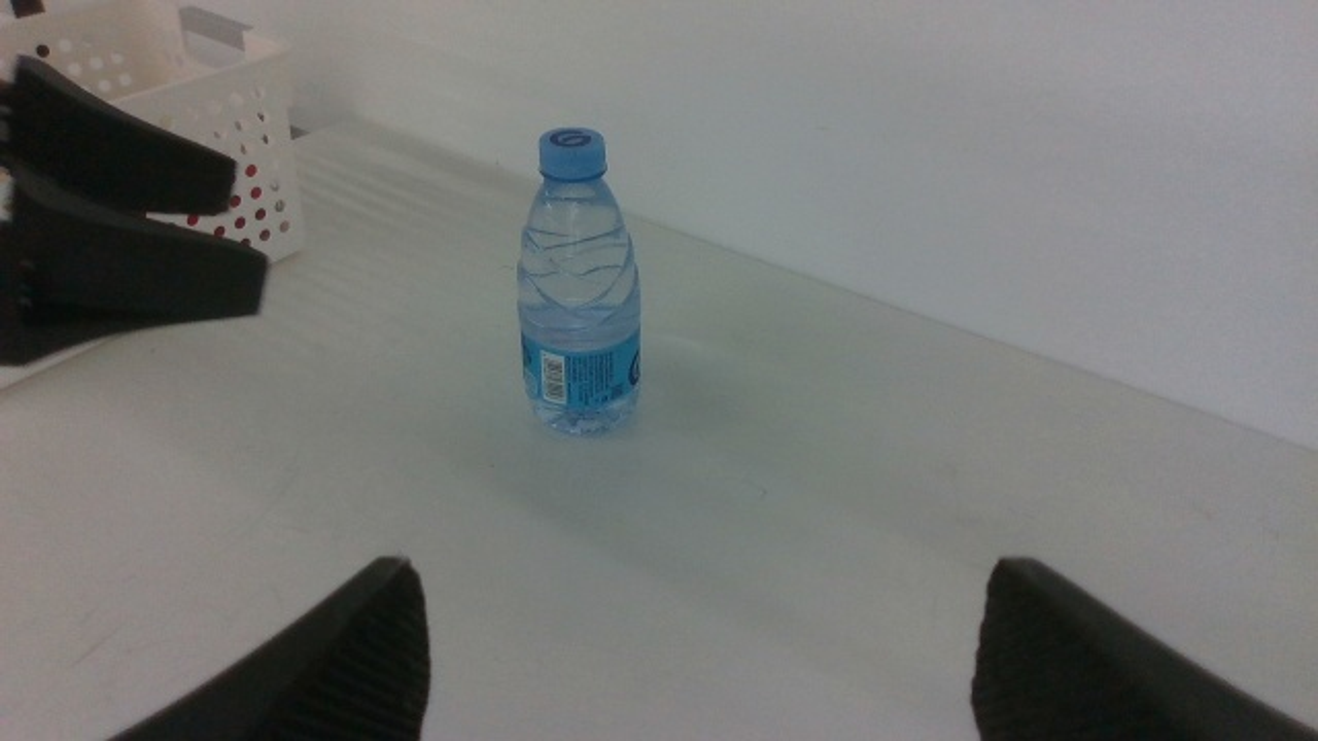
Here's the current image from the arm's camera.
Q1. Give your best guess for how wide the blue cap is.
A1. about 30 millimetres

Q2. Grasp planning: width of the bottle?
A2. about 60 millimetres

